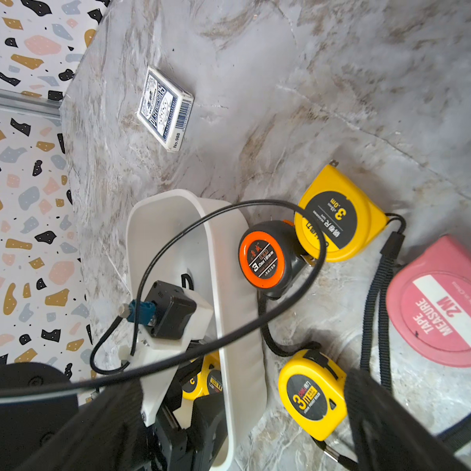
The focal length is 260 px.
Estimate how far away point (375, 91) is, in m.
0.18
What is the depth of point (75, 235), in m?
0.73
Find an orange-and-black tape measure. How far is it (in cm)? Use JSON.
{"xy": [261, 257], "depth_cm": 21.5}
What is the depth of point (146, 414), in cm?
19.8
